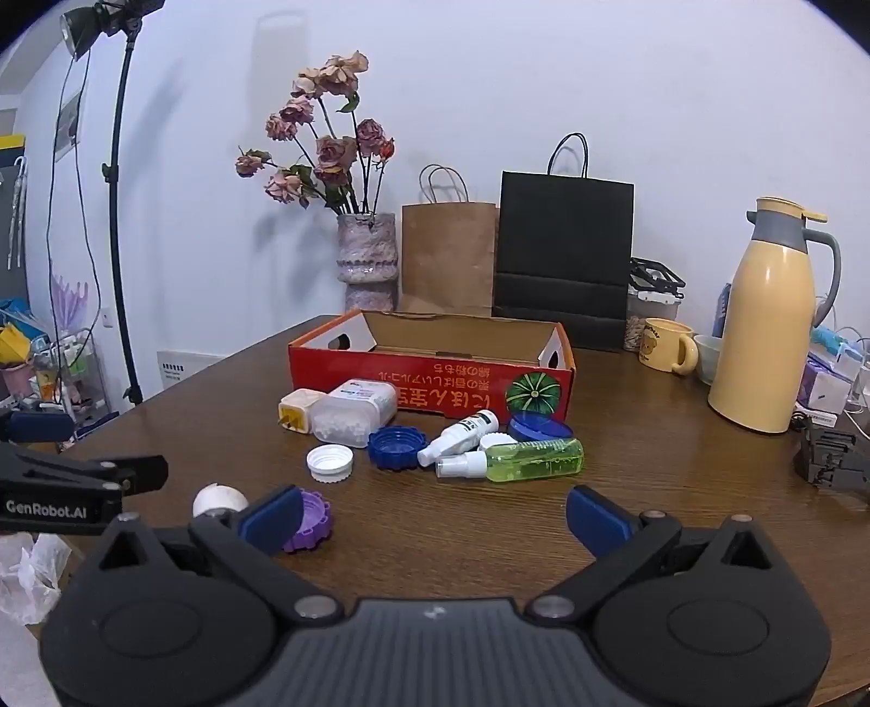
(1) I'm curious how wide the green bottle @ (554,457) is. Answer in a sentence.
Solution: It measures about 32 mm.
